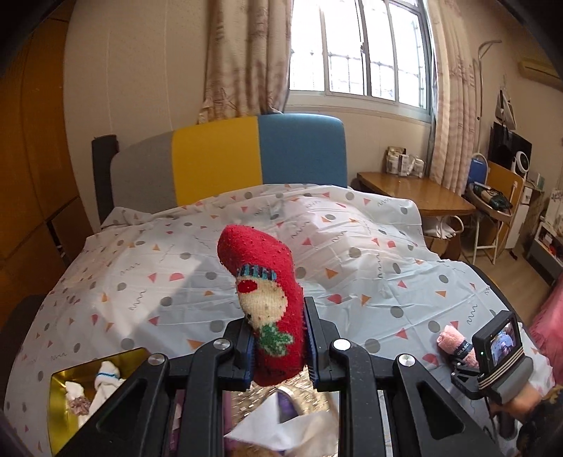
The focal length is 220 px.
> For this photo, is the surface at (305,262) or the surface at (353,125) closer to the camera? Answer in a sentence.
The surface at (305,262) is nearer the lens.
> Checking: how far is the surface at (436,105) from my camera right now? Tell me briefly.
Somewhere near 86.9 centimetres.
> distance from camera to the surface at (399,187)? Answer in a sentence.
That's 94.8 centimetres.
> what depth is the surface at (181,243) at
Answer in a sentence.
It's roughly 58.3 centimetres from the lens.
> How far from the camera would you say the surface at (120,170) is? Tell me briefly.
Roughly 78.0 centimetres.
> Compute the depth of the surface at (166,214) in camera coordinates. Answer in a sentence.
I'd estimate 78.0 centimetres.
